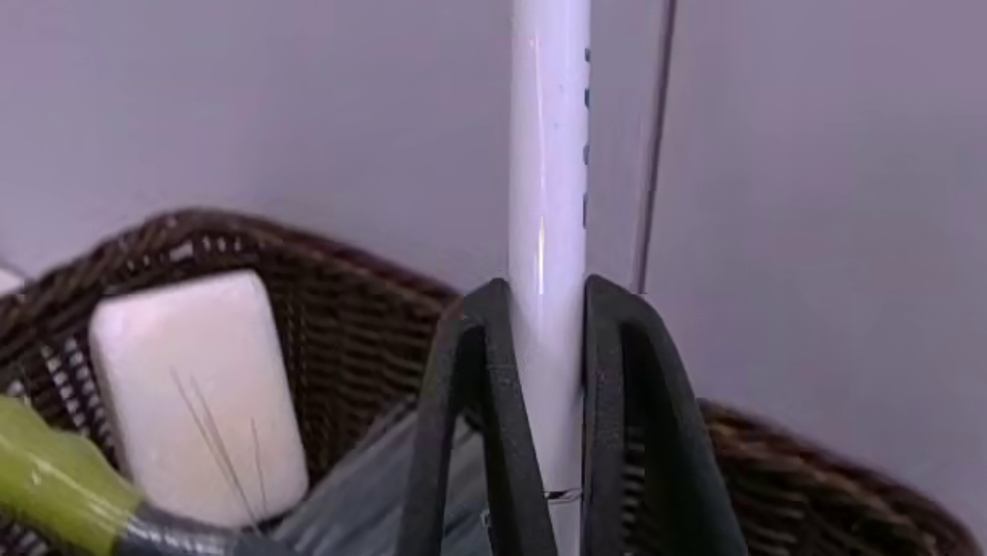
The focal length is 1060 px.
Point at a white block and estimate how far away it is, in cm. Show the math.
Position in the image: (189, 364)
Edge pixels: (115, 426), (288, 387)
Size in the image = √((288 − 115)² + (426 − 387)²) = 177 px
Physical size ≈ 6.6 cm
Distance = focal length × physical size / size in the image = 1060 × 6.6 / 177 = 39.5 cm
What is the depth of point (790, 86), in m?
0.276
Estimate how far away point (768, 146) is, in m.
0.287
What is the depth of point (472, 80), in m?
0.341
